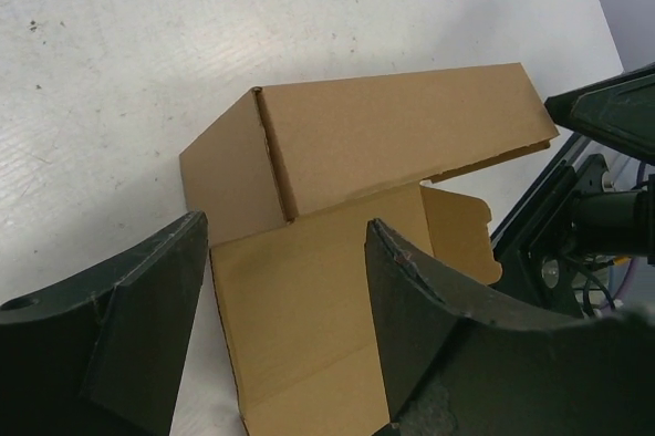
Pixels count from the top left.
Question: How far do the fingertips need to slide left or right to match up with the box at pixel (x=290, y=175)?
Answer: right 0.2 cm

Question: What is the forward (approach-axis) distance from the jaw tips to the box?
Answer: 1.2 cm

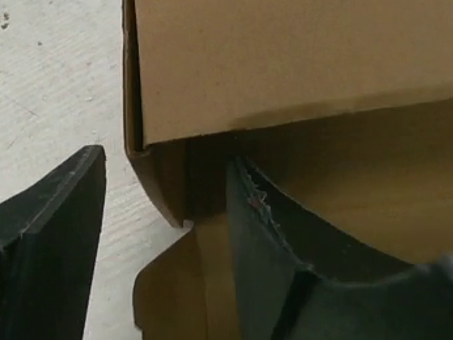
Question: How far do the fingertips need to slide left or right to match up with the box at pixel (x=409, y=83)?
a: right 5.8 cm
b: left 5.8 cm
Answer: a

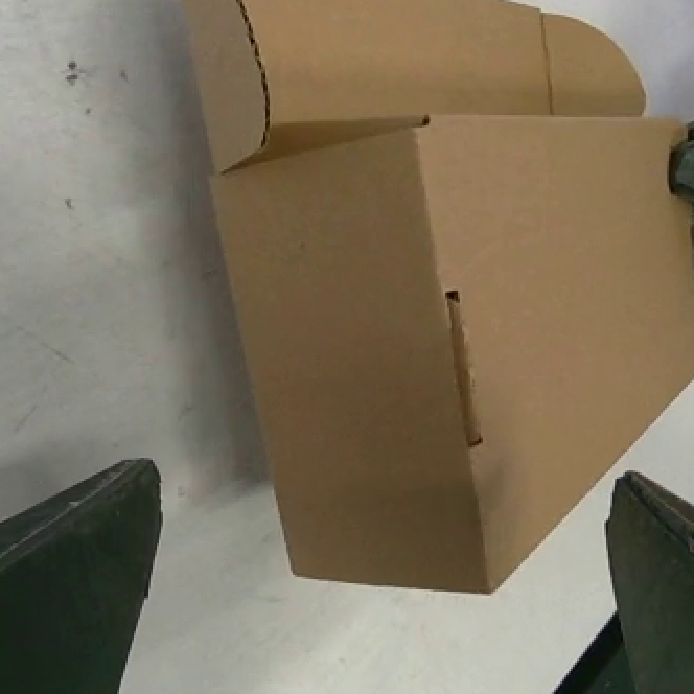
Question: How far do the fingertips need to slide left or right to match up with the box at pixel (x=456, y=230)?
Answer: right 1.4 cm

